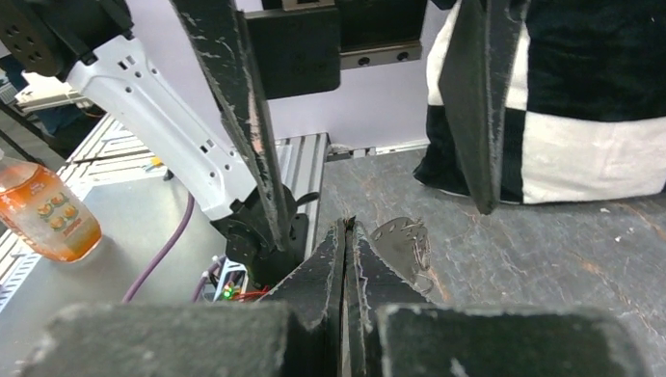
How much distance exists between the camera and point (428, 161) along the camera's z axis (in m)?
0.592

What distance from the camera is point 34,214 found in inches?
23.31

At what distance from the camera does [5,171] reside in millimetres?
581

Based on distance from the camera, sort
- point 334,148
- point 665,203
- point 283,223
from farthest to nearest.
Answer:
point 334,148, point 665,203, point 283,223

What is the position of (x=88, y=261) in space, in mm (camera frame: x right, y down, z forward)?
(-382, 114, 665)

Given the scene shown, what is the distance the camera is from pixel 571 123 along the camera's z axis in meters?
0.452

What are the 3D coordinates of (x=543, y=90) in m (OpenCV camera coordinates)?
(0.235, -0.110, 0.453)

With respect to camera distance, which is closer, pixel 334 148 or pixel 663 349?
pixel 663 349

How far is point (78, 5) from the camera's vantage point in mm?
358

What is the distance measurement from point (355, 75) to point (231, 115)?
1.928 feet

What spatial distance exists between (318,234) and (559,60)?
0.371 m

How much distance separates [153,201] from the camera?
74.2 centimetres

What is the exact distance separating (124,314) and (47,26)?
0.404 metres

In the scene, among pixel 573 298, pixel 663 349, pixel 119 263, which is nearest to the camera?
pixel 663 349

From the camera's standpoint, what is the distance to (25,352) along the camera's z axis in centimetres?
55.7

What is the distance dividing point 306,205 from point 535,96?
352mm

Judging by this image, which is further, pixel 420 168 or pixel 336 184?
pixel 336 184

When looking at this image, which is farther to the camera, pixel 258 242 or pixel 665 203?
pixel 665 203

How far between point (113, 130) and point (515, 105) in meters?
0.888

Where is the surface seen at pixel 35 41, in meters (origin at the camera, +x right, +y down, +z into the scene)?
(-0.243, -0.120, 0.347)

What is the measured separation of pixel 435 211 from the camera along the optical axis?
57.8 centimetres

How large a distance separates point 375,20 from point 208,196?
30.5 cm

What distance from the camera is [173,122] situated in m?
0.416
